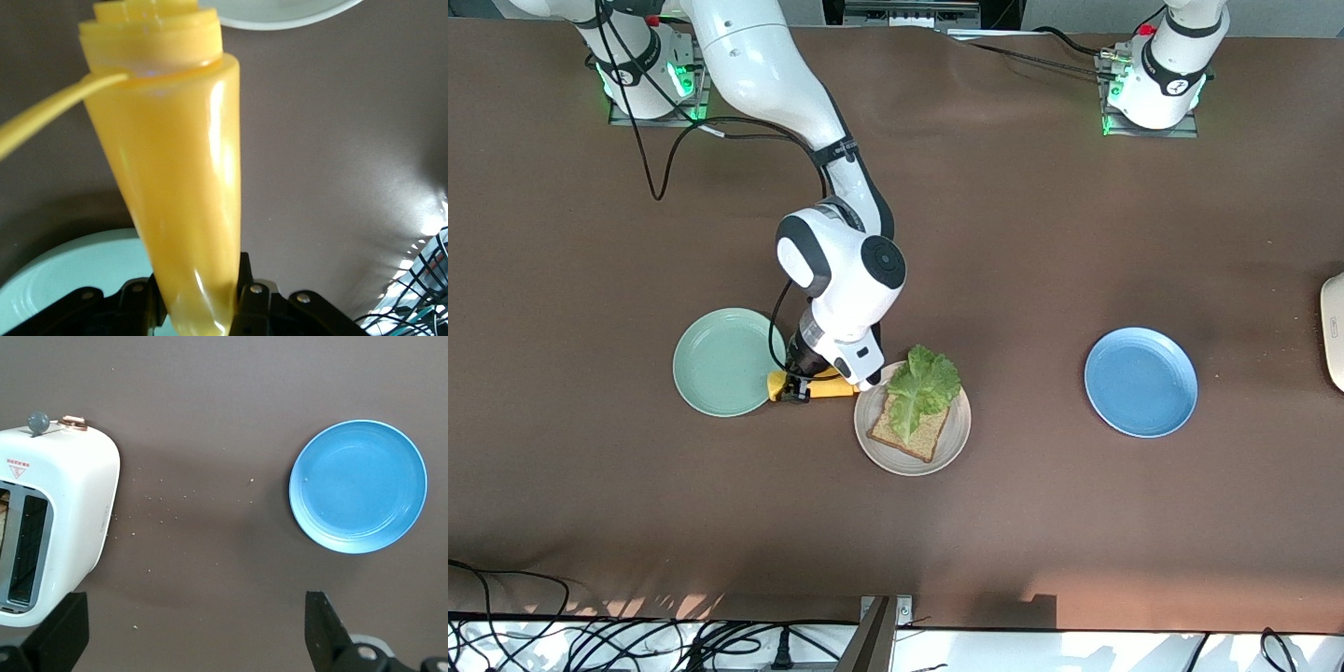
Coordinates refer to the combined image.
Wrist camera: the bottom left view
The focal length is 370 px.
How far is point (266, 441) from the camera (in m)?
0.544
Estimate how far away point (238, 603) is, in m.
0.583
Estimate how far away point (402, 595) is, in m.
0.582
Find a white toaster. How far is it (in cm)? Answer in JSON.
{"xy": [57, 504], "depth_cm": 38.8}
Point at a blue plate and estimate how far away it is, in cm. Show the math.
Pixel: (360, 487)
Edges: (288, 486), (427, 486)
Size in pixels = 427 - 288 = 139 px
Real size: about 20.1 cm
Depth = focal length * real size / size in pixels = 370 * 20.1 / 139 = 53.5 cm
